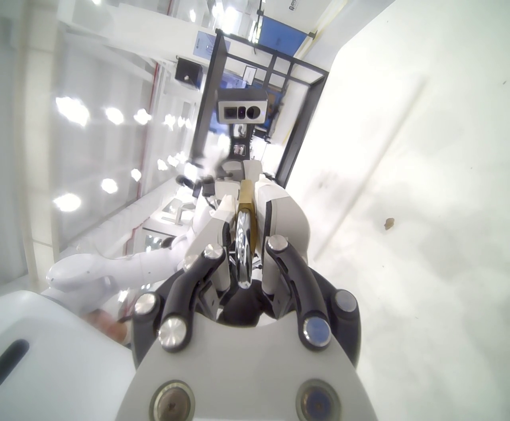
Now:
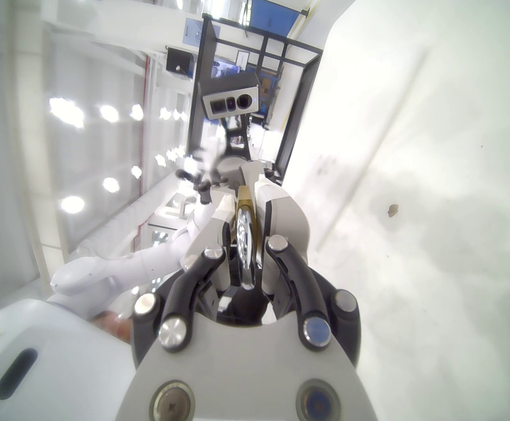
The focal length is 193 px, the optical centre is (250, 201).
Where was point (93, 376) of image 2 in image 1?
[82, 373]
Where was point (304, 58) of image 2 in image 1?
[309, 78]
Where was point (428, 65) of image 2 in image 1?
[426, 92]
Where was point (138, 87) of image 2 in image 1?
[145, 93]
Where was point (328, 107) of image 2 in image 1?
[331, 124]
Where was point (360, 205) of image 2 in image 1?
[359, 218]
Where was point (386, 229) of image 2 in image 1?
[383, 241]
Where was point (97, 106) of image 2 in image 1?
[102, 108]
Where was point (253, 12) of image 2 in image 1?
[262, 31]
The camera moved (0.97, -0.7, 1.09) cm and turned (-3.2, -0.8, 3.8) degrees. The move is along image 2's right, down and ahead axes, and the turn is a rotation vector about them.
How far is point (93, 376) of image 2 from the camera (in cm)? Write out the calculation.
Match in image 1: (82, 373)
Lens distortion: too large to triangulate
Depth ≈ 25.5 cm
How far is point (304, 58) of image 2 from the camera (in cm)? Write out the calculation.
Match in image 1: (309, 78)
Lens distortion: small
Corrected for the turn = (309, 78) rotated by (3.2, 0.8, -3.8) degrees = (305, 58)
Shift in x = 305 - 304 = 1 px, too small to triangulate
Depth ≈ 280.8 cm
